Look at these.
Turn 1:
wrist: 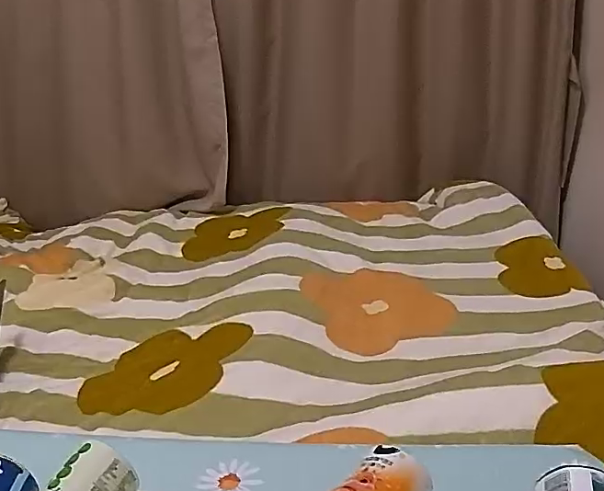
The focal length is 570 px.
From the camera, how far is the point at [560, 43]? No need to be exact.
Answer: 5 feet or so.
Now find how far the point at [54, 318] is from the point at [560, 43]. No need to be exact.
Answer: They're about 5 feet apart.
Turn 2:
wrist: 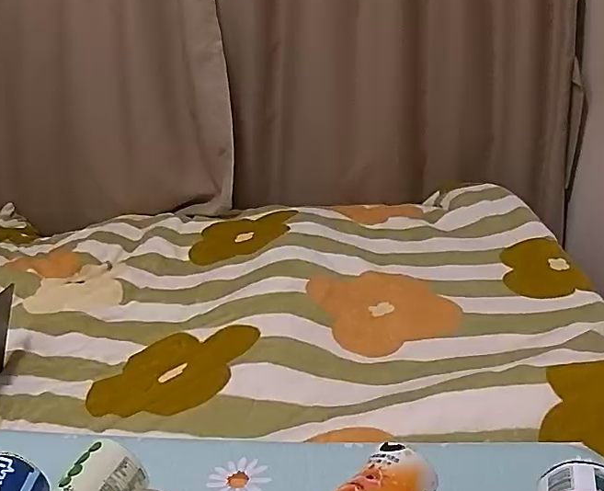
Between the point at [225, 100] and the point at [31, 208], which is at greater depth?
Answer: Looks like the point at [31, 208].
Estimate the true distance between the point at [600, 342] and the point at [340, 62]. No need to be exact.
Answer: They're about 4 feet apart.
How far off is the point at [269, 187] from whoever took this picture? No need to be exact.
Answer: 6 feet.
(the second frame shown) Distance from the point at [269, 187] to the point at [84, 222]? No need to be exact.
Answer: Roughly 2 feet.
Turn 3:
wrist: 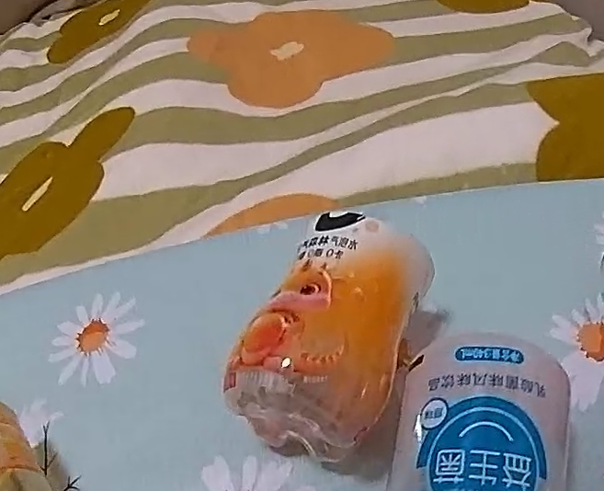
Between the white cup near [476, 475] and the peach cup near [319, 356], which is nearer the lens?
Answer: The white cup is nearer the lens.
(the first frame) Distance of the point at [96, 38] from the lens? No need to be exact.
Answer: It's 5 feet away.
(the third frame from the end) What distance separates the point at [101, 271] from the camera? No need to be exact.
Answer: I'd say 4 feet.
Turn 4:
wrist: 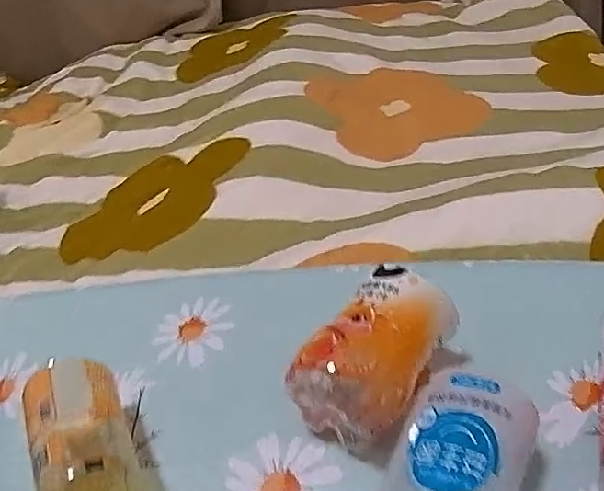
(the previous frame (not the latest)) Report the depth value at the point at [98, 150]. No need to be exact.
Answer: Around 2 feet.
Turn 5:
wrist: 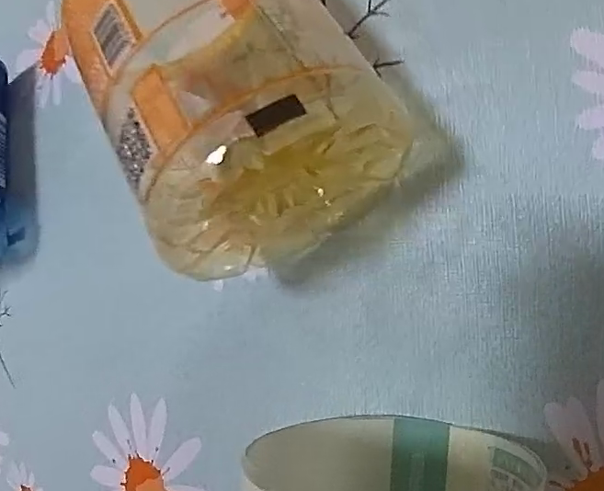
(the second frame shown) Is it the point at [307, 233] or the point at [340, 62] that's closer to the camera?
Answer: That's the point at [307, 233].
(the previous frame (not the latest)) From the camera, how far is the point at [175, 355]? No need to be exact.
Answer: Roughly 1 foot.
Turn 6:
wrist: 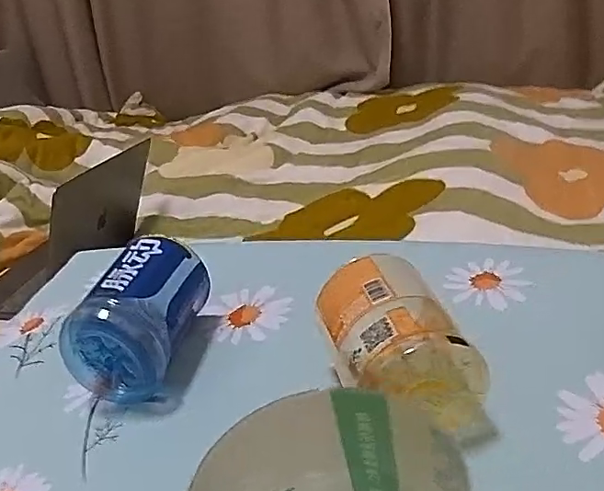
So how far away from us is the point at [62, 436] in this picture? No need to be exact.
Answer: Looks like 1 foot.
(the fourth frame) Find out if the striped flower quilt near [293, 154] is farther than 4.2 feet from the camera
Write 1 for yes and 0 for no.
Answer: 0
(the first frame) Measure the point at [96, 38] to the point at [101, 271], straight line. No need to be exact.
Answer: Close to 2 feet.
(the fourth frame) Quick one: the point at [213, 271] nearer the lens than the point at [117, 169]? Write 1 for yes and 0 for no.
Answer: 1
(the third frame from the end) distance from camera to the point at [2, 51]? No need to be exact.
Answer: Somewhere near 5 feet.
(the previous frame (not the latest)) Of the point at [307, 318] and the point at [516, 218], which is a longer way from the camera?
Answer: The point at [307, 318] is further away.
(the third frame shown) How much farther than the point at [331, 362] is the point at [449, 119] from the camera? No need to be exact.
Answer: Something like 1 foot.
